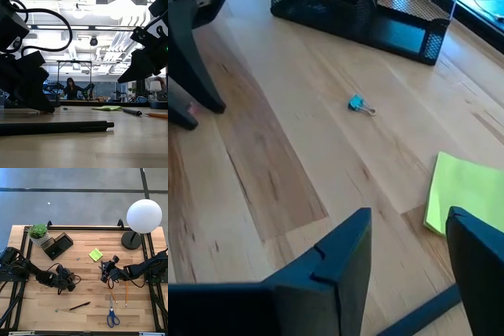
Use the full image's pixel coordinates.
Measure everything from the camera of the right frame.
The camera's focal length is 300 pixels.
The camera is separated from the blue binder clip at <356, 103> by 10.8 in.
Weighing the dark pen at <414, 312> against the spot at <486, 67> for camera distance, the nearer is the dark pen at <414, 312>.
For the spot at <406, 135> versus the spot at <221, 264>, the deeper object is the spot at <406, 135>.
Of the spot at <382, 20> and the spot at <426, 131>, the one with the larger depth is the spot at <382, 20>.
The spot at <278, 162> has a depth from the camera of 9.0 in.
From where the picture was taken, the spot at <419, 60> is about 13.3 in away.
The direct distance between the blue binder clip at <356, 103> and the dark pen at <414, 312> works out to 7.0 in.
